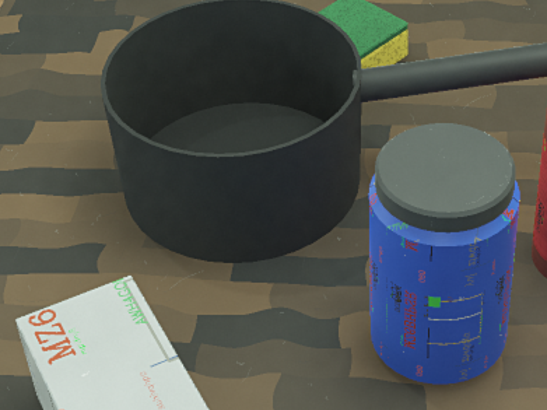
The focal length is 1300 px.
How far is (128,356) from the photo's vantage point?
71.3cm

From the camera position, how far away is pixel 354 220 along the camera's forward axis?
0.878 metres

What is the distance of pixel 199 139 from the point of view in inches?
37.11

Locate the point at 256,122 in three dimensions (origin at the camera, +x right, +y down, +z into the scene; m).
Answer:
(-0.012, -0.061, 0.953)

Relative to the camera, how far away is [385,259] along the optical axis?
2.353ft

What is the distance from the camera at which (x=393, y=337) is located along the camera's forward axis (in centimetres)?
75.4

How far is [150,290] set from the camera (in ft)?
2.765

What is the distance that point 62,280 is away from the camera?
33.62 inches

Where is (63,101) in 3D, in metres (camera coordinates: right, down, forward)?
(-0.157, -0.078, 0.990)

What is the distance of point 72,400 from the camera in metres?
0.694

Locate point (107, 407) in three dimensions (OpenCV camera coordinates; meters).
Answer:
(-0.086, 0.106, 0.689)

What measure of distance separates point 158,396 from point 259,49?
328mm

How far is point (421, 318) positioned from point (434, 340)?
19mm

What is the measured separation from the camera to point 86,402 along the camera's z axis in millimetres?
692
